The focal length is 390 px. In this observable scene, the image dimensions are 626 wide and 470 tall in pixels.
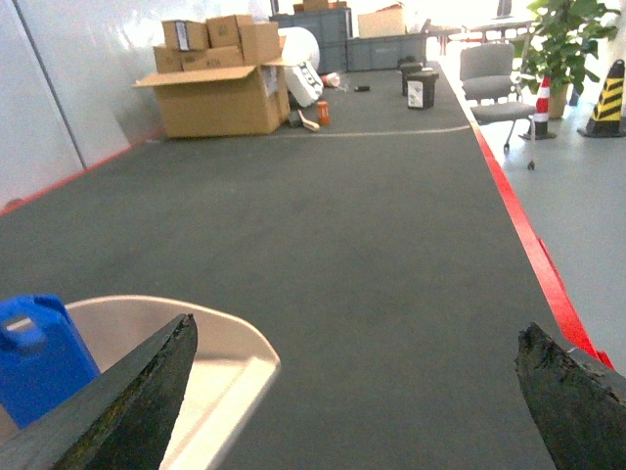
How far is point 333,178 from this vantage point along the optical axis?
105.3cm

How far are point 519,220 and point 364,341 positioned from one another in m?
0.444

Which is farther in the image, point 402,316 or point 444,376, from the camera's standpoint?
point 402,316

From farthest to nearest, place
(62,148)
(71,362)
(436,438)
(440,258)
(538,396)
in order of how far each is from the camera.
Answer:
(62,148)
(440,258)
(436,438)
(71,362)
(538,396)

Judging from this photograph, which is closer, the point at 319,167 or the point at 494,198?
the point at 494,198

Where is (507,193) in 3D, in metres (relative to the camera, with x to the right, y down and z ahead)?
(0.416, -0.110, 0.861)

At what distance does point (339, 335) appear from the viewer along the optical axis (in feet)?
1.753

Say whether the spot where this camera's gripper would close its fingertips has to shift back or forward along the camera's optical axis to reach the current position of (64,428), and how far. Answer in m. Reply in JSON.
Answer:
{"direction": "back", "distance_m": 0.037}

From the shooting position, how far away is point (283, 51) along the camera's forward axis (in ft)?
5.672

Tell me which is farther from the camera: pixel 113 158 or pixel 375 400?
pixel 113 158

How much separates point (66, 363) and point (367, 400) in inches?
12.23

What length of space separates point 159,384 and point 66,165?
1.483 metres

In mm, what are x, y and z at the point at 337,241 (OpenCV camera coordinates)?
(36, -3, 762)

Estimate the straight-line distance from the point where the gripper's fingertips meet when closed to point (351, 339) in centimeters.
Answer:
43.8

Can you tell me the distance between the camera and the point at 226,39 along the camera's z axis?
1.478 meters

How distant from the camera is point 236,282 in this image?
26.39 inches

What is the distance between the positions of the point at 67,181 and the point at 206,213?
0.666 meters

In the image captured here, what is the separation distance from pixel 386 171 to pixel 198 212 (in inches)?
19.81

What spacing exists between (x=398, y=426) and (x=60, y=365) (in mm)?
318

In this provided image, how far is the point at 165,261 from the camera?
0.755 meters

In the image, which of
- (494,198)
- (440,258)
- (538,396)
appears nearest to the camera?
(538,396)

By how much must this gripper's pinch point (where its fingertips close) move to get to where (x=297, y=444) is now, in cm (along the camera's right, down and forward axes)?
(-3.1, 18.3, 29.8)

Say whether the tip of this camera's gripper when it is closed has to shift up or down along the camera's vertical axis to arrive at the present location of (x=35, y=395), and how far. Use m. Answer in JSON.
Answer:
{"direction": "down", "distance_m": 0.063}

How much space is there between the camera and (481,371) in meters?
0.457

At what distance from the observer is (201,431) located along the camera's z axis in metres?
0.226

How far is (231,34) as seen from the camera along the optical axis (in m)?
1.463

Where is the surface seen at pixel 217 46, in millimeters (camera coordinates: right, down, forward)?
(-393, -760, 1503)
